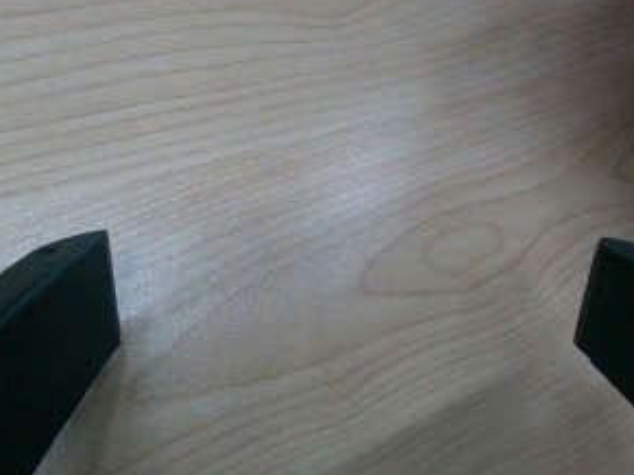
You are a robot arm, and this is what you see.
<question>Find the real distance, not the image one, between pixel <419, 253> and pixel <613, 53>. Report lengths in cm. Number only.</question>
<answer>13.3</answer>
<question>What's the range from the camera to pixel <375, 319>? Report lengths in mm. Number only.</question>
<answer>111</answer>
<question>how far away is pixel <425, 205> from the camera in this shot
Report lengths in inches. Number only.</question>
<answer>5.1</answer>
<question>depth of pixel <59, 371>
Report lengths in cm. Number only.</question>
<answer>6.8</answer>
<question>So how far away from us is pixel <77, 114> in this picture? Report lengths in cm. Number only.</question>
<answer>12.3</answer>
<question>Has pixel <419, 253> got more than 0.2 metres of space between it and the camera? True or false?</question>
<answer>false</answer>
